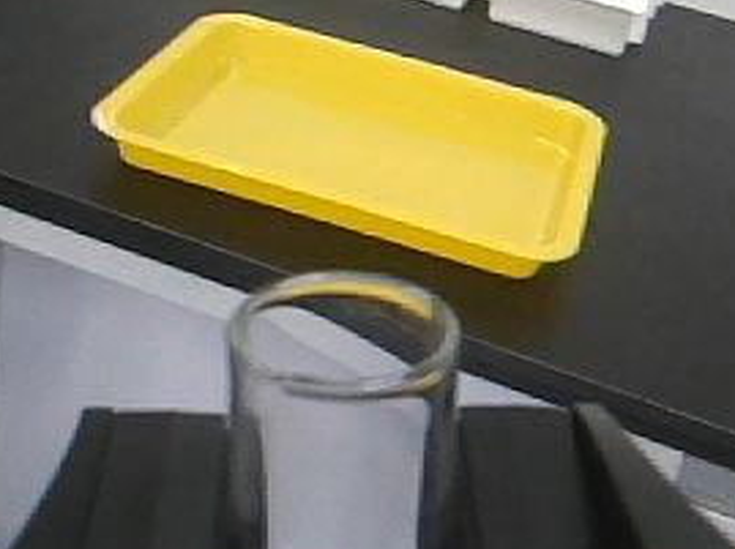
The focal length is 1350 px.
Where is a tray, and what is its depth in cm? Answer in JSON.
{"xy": [419, 154], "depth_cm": 100.9}
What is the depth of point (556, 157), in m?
1.037
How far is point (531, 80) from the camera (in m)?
1.178
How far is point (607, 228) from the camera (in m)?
0.950
